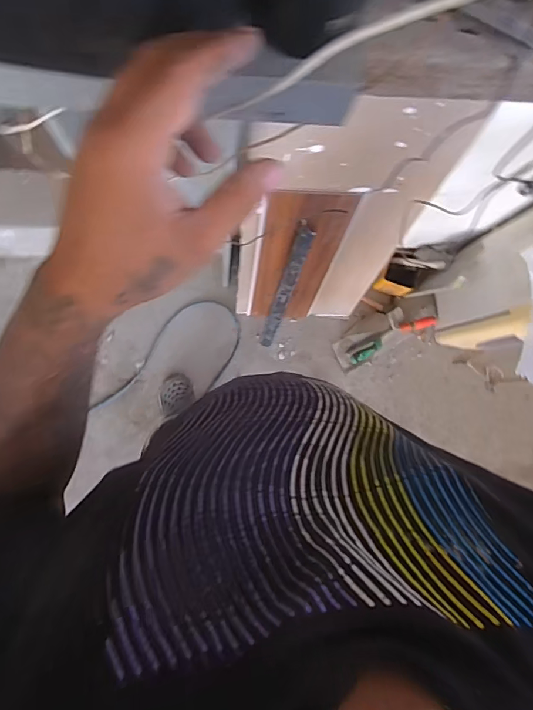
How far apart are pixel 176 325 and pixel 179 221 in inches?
51.44

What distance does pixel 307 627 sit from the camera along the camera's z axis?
0.204m

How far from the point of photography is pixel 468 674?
196 millimetres

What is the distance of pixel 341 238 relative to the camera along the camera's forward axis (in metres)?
1.086

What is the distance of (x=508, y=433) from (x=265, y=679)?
1713mm

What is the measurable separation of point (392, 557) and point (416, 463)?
9.5 cm

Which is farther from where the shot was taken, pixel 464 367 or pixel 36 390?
pixel 464 367

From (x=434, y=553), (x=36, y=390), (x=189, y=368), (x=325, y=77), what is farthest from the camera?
(x=189, y=368)

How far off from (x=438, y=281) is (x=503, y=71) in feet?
3.608

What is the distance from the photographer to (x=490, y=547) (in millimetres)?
262

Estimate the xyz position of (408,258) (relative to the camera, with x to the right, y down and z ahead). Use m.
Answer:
(0.449, -0.304, 1.431)

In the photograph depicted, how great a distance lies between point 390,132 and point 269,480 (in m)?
0.713

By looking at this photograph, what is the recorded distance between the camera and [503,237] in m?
1.178

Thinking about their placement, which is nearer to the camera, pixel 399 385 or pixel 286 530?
pixel 286 530

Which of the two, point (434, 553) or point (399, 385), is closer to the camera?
point (434, 553)

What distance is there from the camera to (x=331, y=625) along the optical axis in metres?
0.205

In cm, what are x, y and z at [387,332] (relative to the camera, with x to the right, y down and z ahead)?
(40.6, -7.4, 152.6)

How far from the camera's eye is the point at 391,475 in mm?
314

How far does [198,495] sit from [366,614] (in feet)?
0.384

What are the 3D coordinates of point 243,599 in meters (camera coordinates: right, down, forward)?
(-0.011, 0.119, 0.220)

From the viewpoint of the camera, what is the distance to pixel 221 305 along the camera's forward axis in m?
1.508

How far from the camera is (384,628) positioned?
0.205m

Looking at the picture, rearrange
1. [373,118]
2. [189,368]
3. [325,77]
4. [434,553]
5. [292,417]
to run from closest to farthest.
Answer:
[434,553] → [325,77] → [292,417] → [373,118] → [189,368]
